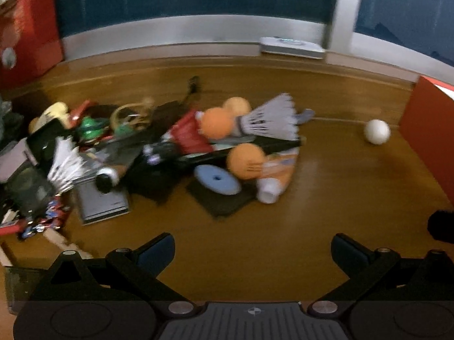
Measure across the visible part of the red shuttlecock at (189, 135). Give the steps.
Real span ~ 4.6 cm
Opposite edges: (181, 118), (197, 153)
Span in the image = sqrt((197 - 181)**2 + (153 - 118)**2) = 38 px
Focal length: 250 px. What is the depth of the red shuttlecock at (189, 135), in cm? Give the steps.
Depth = focal length * real span / span in the image = 250 * 4.6 / 38 = 30.3 cm
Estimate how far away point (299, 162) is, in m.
0.311
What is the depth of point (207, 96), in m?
0.348
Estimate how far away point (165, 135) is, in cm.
29.7
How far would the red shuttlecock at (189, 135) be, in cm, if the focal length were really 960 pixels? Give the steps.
Depth = focal length * real span / span in the image = 960 * 4.6 / 38 = 116.2 cm
